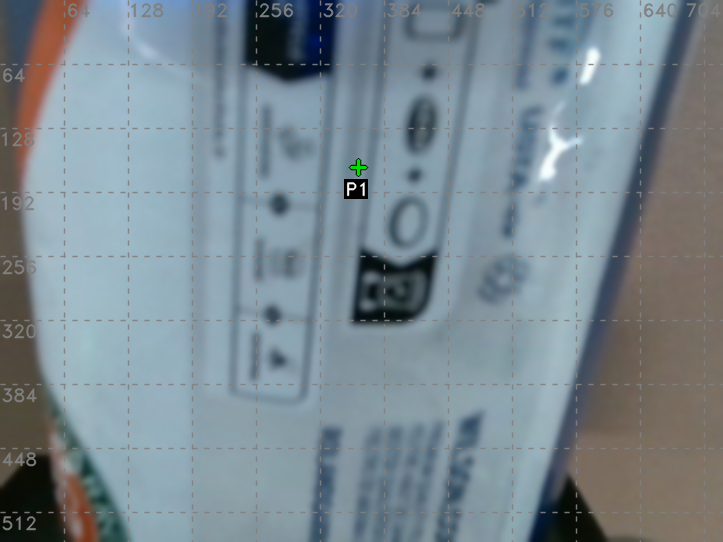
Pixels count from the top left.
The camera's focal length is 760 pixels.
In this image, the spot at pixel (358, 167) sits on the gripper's right.
